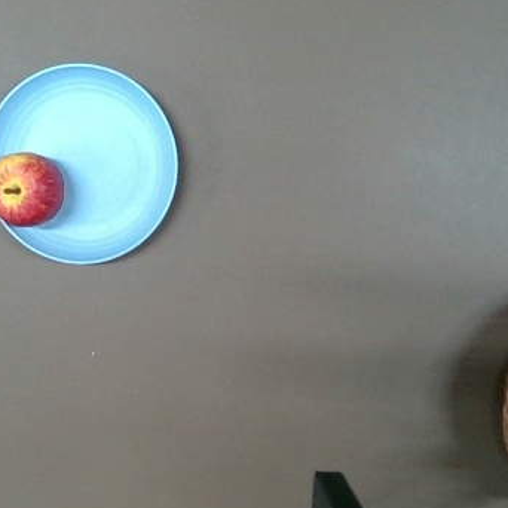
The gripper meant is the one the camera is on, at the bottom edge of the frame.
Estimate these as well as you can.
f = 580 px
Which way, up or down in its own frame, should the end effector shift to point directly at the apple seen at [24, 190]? up
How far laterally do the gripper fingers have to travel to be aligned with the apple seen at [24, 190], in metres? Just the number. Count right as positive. -0.140
